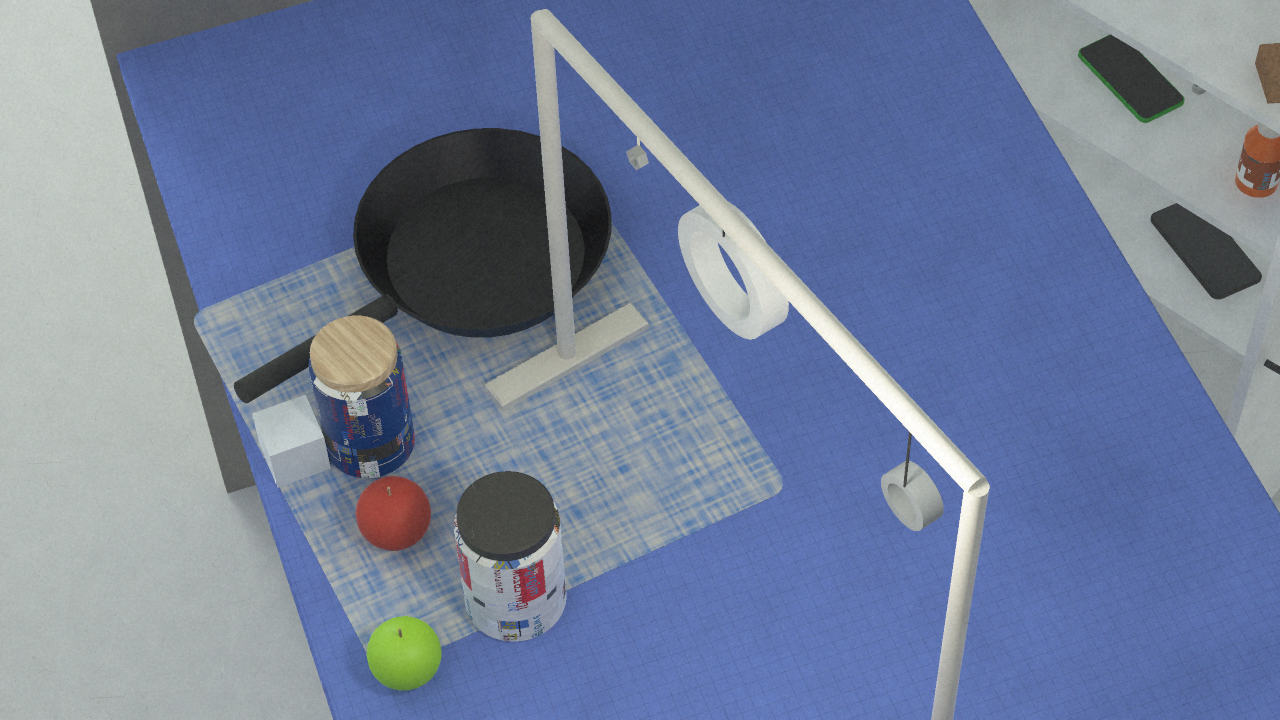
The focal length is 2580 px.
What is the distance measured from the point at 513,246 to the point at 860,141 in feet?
1.169

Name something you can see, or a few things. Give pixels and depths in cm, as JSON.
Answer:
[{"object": "jar", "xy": [361, 396], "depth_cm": 217.9}]

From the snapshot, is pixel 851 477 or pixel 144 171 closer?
pixel 851 477

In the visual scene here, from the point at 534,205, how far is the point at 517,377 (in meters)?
0.208

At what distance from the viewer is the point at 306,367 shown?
2.294 m

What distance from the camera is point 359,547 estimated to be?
2.240 metres

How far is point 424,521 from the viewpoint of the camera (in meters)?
2.210

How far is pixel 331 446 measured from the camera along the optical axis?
2.257m

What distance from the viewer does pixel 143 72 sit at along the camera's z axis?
2.577m

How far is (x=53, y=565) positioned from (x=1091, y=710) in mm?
1516

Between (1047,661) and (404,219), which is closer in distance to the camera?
(1047,661)

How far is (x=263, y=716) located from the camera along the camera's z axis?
10.005 ft

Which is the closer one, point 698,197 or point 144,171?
point 698,197

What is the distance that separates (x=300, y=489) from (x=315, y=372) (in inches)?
5.65

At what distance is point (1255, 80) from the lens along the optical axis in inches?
119.07

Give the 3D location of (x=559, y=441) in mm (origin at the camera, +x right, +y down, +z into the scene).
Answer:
(-72, 73, 2301)

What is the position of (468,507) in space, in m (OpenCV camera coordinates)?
(-0.139, 0.120, 2.093)

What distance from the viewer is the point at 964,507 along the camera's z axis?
5.718ft
